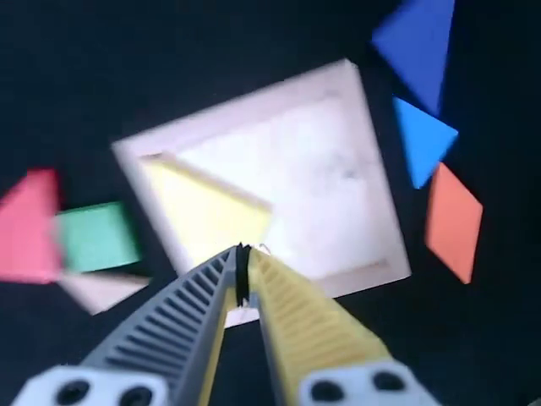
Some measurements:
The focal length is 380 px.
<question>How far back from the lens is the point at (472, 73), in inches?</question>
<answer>7.3</answer>
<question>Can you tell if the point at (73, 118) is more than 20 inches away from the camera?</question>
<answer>No.</answer>
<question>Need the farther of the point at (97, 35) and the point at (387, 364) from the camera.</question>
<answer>point at (97, 35)</answer>
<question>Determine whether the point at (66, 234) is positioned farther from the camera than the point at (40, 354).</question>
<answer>No.</answer>
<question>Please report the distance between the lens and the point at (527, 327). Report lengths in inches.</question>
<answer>9.4</answer>
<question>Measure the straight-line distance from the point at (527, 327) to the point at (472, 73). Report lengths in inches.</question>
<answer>6.5</answer>
